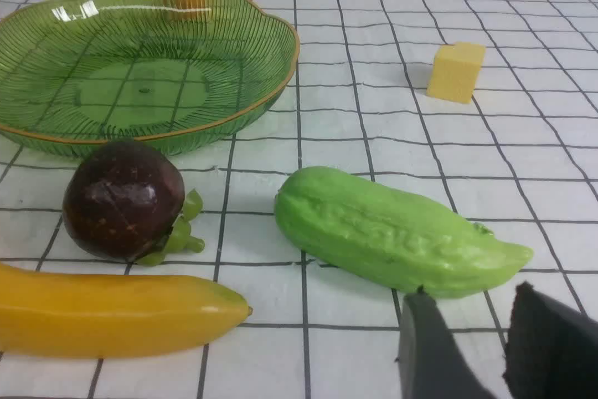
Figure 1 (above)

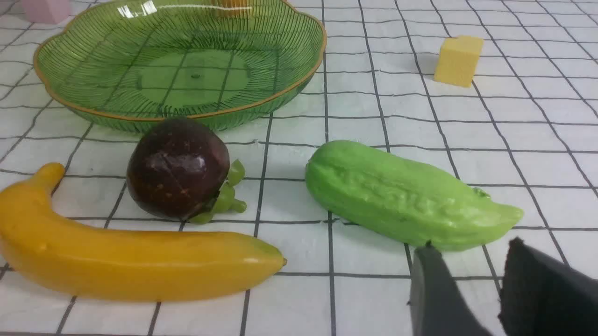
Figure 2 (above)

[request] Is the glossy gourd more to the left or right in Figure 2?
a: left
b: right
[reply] b
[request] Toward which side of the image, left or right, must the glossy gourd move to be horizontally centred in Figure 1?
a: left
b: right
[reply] a
